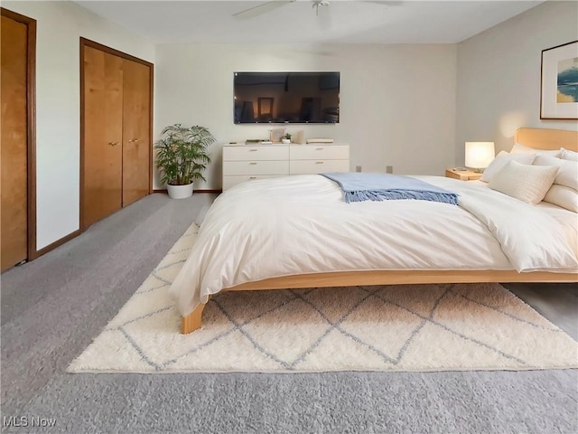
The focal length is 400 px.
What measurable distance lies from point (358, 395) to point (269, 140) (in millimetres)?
4871

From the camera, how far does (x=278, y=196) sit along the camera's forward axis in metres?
2.41

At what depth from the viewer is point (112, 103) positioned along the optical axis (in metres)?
4.51

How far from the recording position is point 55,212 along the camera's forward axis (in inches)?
136

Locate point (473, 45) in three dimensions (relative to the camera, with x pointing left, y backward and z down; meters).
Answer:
(-2.51, -5.37, -2.32)

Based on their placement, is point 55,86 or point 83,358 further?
point 55,86

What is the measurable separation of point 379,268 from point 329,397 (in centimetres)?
73

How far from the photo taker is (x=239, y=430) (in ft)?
4.50

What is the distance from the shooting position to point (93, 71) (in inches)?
160

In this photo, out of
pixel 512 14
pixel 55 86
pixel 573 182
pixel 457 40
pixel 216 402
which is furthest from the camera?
pixel 457 40

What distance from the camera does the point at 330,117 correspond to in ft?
19.7

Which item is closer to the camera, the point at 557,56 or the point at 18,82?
the point at 18,82

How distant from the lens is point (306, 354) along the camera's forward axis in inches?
71.4

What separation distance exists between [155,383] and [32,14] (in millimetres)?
2971

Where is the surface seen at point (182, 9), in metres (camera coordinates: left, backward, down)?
(1.11, -4.15, -2.17)

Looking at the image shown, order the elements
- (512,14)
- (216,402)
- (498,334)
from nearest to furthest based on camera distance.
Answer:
(216,402) → (498,334) → (512,14)

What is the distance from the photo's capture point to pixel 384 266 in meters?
2.04

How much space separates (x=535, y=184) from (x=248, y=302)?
81.4 inches

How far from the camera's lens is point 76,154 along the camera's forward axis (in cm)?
377

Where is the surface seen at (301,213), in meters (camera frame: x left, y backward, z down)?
(-0.06, -2.08, -0.02)

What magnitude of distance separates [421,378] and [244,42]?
533 cm

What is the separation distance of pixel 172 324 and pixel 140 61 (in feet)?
14.3

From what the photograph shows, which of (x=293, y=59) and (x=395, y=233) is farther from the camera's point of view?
(x=293, y=59)
